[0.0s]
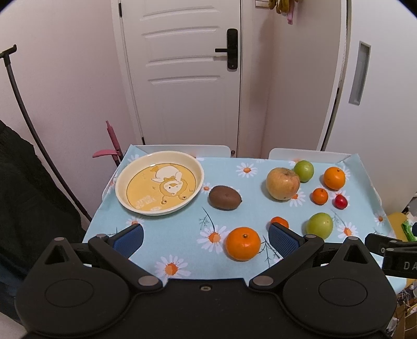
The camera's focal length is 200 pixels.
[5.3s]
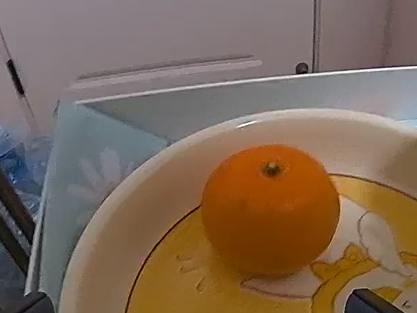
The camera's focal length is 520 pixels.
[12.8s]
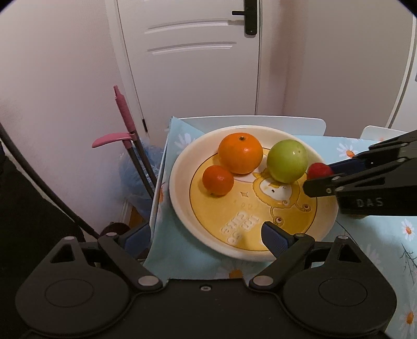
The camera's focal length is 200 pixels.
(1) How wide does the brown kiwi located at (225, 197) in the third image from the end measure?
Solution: 66 mm, roughly.
